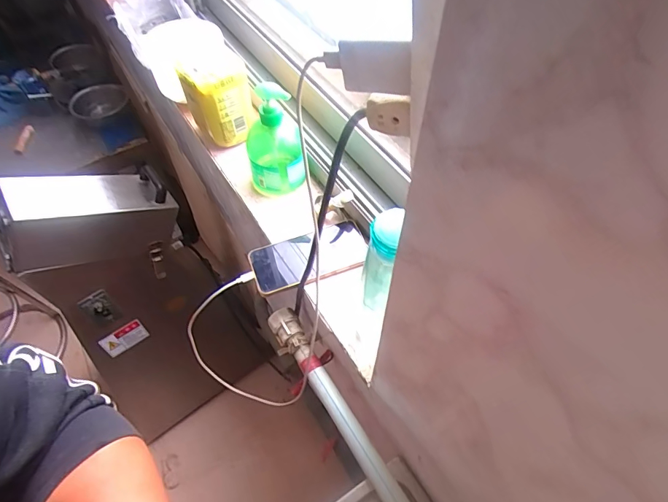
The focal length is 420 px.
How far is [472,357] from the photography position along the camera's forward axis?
0.22 metres

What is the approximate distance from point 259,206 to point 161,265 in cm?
47.2

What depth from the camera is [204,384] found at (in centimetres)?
126.8

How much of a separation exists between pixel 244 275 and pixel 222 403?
935mm

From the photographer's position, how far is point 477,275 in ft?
0.57

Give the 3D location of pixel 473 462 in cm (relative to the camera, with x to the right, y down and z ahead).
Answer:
(10.1, 15.3, 30.1)

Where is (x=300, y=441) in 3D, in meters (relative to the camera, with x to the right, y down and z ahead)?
(-0.103, 0.593, 1.294)

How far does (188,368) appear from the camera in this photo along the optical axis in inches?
47.63

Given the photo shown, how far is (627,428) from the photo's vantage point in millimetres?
143

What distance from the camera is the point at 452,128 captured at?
0.464 ft

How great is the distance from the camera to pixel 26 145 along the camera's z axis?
4.084 ft

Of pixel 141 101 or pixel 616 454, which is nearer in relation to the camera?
pixel 616 454

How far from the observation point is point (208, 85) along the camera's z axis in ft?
1.86

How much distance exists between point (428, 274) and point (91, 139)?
4.463 feet

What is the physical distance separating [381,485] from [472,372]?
12.96 inches

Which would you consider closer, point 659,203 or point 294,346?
point 659,203

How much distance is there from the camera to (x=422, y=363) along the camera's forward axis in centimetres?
28.3

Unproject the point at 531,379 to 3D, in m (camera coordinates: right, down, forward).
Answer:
(0.086, 0.056, 0.181)

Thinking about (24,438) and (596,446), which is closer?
(596,446)

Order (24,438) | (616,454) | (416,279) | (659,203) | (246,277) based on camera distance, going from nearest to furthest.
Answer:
(659,203) < (616,454) < (416,279) < (24,438) < (246,277)

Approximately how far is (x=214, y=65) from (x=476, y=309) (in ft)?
2.42

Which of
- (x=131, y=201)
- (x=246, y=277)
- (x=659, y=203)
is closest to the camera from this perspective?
(x=659, y=203)

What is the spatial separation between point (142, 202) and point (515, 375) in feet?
2.70
